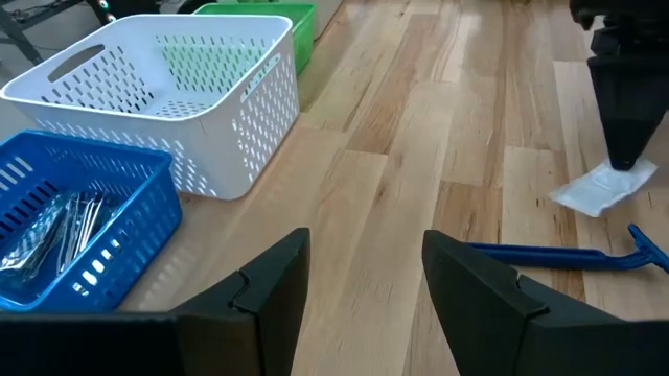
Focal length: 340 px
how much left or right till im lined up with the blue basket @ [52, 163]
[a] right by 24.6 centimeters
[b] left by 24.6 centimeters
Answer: b
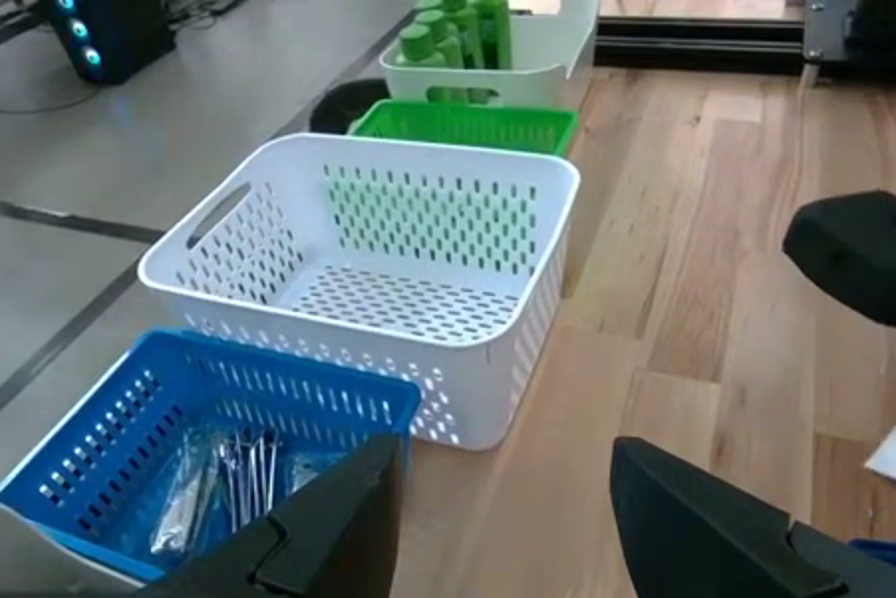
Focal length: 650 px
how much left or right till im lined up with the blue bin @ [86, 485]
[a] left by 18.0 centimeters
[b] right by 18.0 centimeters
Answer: a
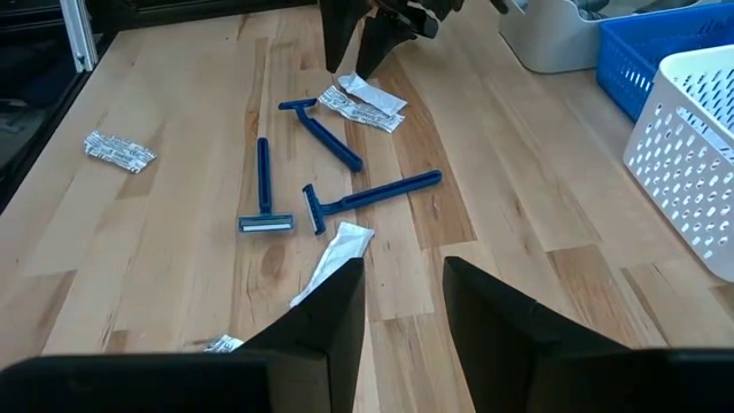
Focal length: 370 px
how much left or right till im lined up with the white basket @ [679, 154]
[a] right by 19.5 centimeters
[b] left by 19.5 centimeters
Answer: a
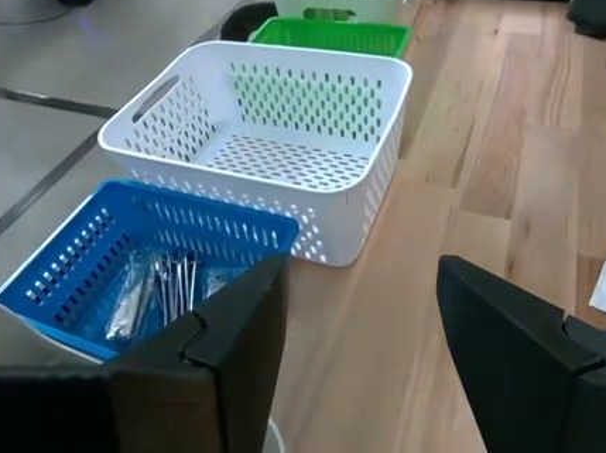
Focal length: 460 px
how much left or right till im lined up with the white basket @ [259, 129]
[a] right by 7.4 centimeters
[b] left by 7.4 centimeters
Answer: b
